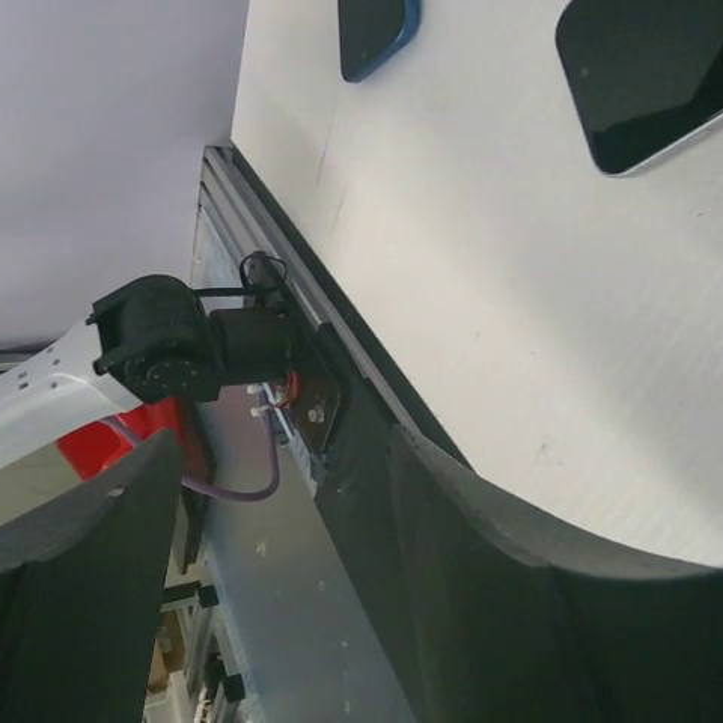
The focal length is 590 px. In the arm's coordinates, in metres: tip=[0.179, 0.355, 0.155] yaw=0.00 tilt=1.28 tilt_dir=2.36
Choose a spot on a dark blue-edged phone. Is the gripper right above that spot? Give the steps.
Dark blue-edged phone: at (377, 29)
Going straight down, the gripper lands at: (663, 395)
Offset right in the picture ≈ -0.170 m
Offset up in the picture ≈ 0.181 m
Picture right, in the arm's axes = (cos(yaw), sin(yaw)) = (cos(0.00), sin(0.00)) = (1.000, 0.000)
Picture up, in the arm's axes = (-sin(yaw), cos(yaw)) = (0.000, 1.000)
Move = offset right × picture right + offset up × picture up = -0.170 × (1.000, 0.000) + 0.181 × (0.000, 1.000) = (-0.170, 0.181) m
New position = tip + move = (0.179, 0.355) + (-0.170, 0.181) = (0.009, 0.536) m
Length of the move = √((-0.170)² + 0.181²) = 0.248 m
Lined up (within 0.02 m)? 0.248 ≥ 0.02, so no
